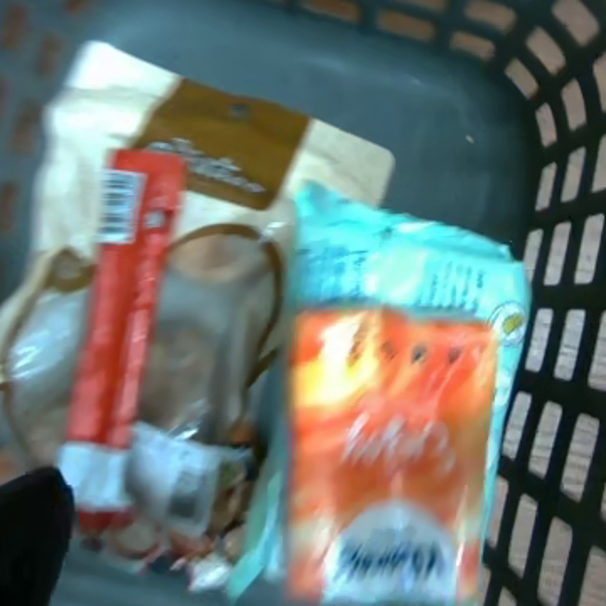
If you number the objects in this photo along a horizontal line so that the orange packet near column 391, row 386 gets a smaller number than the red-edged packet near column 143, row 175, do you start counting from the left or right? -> right
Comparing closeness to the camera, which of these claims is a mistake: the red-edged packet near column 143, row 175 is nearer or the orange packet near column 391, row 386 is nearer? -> the red-edged packet is nearer
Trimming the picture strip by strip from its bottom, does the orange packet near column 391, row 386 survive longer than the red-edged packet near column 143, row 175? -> no
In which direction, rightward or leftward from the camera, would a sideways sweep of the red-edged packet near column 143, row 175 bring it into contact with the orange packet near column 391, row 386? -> rightward
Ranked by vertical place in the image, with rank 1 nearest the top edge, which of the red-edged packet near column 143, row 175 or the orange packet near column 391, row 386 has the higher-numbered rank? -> the orange packet
